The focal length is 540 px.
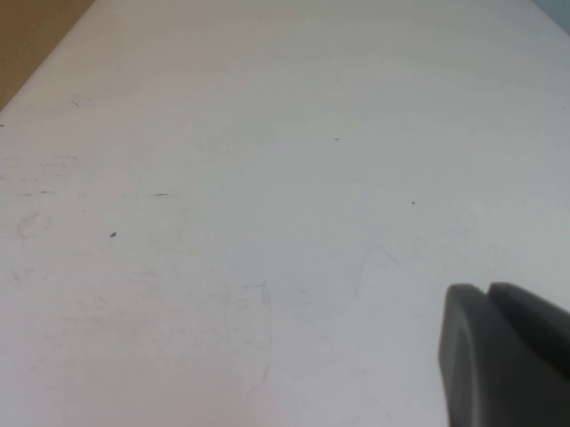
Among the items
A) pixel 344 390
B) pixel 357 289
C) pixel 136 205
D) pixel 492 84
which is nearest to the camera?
pixel 344 390

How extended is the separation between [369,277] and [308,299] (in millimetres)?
38

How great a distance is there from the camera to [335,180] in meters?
0.37

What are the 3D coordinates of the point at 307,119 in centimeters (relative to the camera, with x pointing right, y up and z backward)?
(2.4, 8.0, -43.0)

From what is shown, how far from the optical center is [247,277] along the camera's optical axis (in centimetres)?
29.9

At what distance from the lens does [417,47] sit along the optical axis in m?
0.54

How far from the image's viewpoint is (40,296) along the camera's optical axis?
11.42 inches

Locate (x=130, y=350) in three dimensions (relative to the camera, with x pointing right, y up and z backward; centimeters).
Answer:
(-7.2, -6.4, -26.3)

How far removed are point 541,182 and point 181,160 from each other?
24.7cm

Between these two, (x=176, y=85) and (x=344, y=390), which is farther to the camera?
(x=176, y=85)

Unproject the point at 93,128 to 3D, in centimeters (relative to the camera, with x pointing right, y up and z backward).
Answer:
(-14.4, 7.1, -42.1)

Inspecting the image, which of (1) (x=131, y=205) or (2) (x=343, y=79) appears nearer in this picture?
(1) (x=131, y=205)

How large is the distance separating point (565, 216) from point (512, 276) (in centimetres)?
7.1

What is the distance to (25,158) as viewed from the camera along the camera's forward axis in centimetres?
39.0

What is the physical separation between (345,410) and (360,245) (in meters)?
0.11

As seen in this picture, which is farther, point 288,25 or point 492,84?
point 288,25

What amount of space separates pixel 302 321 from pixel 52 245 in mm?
156

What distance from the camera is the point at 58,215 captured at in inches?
13.40

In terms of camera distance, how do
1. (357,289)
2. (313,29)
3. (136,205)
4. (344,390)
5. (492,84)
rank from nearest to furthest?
(344,390) → (357,289) → (136,205) → (492,84) → (313,29)

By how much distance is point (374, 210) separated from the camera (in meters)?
0.34

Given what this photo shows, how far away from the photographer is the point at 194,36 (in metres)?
0.56

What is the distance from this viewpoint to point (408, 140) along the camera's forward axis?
40.5 cm

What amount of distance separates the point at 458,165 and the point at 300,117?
5.04 inches
